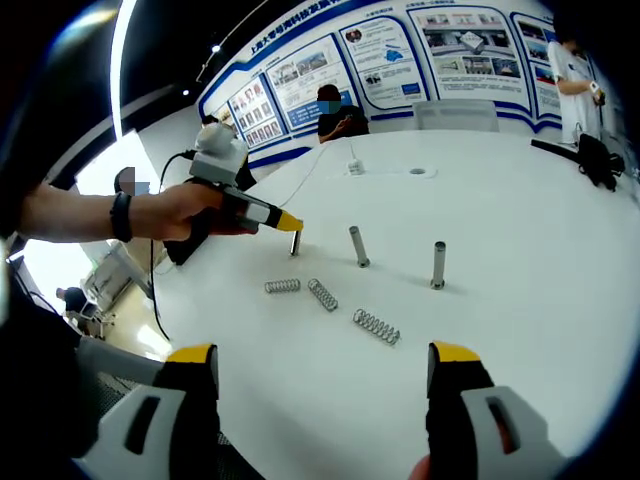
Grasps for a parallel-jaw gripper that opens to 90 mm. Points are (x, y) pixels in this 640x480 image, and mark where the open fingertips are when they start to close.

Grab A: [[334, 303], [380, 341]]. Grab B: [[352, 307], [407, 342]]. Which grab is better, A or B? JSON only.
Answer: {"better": "B", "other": "slips"}

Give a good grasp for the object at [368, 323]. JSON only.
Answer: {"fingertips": [[352, 342], [398, 311]]}

